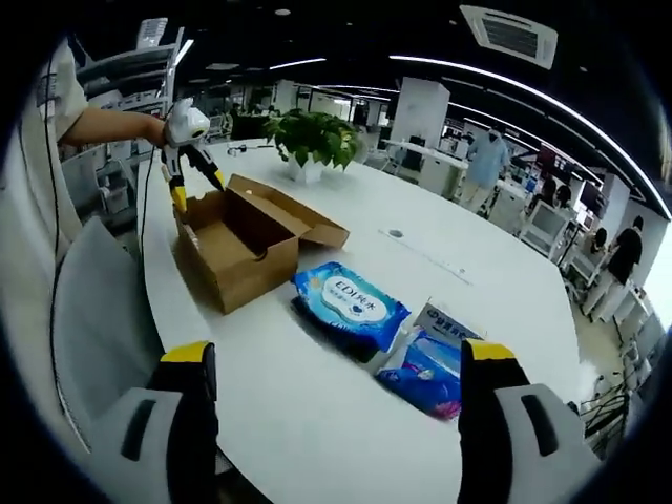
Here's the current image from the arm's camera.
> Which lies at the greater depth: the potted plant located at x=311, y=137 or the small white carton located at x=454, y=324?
the potted plant
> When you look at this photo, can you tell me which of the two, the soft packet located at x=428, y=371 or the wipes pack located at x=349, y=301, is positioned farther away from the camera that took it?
the wipes pack
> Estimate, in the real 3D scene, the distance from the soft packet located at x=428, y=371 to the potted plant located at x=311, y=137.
749 mm
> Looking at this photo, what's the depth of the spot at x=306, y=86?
5195 mm
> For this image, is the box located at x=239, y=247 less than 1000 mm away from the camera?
yes
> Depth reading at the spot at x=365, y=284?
370 mm
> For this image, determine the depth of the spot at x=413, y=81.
4200 mm
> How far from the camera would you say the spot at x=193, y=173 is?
837 mm
